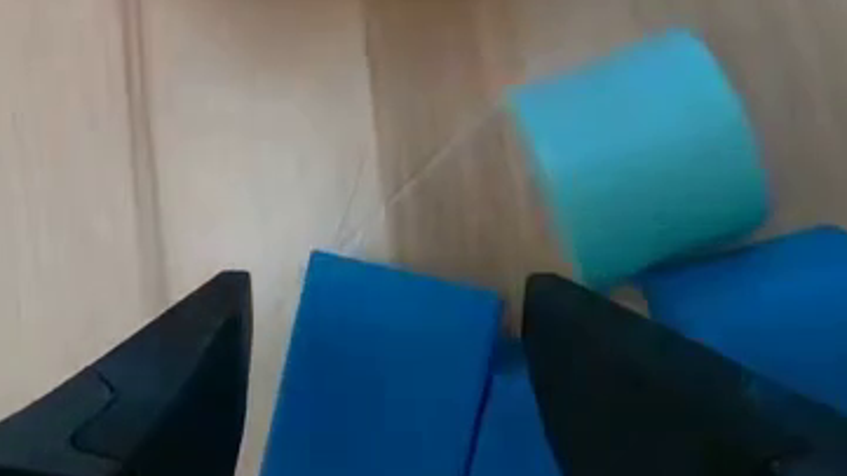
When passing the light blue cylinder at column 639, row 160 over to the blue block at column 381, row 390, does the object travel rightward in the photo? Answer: No
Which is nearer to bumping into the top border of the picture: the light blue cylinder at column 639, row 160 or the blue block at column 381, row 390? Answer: The light blue cylinder
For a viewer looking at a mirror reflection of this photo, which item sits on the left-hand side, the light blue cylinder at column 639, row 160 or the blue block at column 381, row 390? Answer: The light blue cylinder
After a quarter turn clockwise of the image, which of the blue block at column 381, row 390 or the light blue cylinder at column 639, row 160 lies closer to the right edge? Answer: The light blue cylinder
